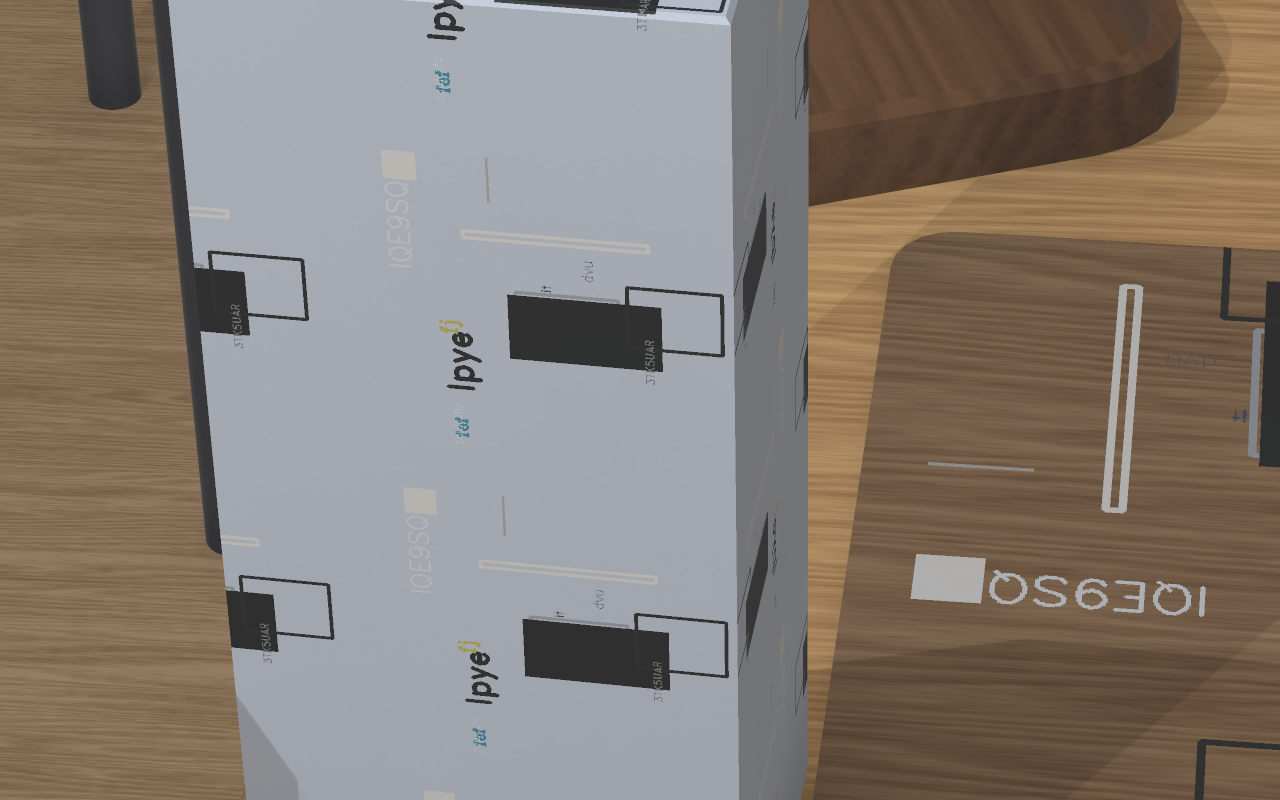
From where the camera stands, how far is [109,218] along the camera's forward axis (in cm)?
241.8

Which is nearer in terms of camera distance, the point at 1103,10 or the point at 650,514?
the point at 650,514

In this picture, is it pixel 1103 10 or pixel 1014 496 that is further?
pixel 1103 10

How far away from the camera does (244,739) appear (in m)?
0.711

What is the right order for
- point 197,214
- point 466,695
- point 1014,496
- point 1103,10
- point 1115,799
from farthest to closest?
1. point 1103,10
2. point 1014,496
3. point 1115,799
4. point 466,695
5. point 197,214

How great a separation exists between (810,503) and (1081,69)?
0.126 metres

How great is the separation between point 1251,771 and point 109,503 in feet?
4.886

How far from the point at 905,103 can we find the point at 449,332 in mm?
277

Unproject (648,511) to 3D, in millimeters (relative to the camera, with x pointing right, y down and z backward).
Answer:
(1, 16, -670)

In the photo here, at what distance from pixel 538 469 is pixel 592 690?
41mm

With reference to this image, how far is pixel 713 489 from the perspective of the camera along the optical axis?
665 millimetres

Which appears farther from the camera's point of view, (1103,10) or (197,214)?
(1103,10)

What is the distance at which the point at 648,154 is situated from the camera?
2.072ft

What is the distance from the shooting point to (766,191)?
2.195 ft

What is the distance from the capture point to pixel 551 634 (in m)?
0.687

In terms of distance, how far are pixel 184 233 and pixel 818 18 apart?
3.774 feet

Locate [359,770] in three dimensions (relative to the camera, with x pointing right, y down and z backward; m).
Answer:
(-0.042, 0.056, -0.711)

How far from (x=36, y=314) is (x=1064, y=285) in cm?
150.7

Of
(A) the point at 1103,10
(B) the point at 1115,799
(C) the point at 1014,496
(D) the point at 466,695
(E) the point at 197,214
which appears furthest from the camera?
(A) the point at 1103,10

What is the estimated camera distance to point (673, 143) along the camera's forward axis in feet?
2.066

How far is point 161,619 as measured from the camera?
2168 millimetres

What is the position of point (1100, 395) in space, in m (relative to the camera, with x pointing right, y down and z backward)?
(0.085, -0.001, -0.870)

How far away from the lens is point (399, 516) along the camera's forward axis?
67.8 cm
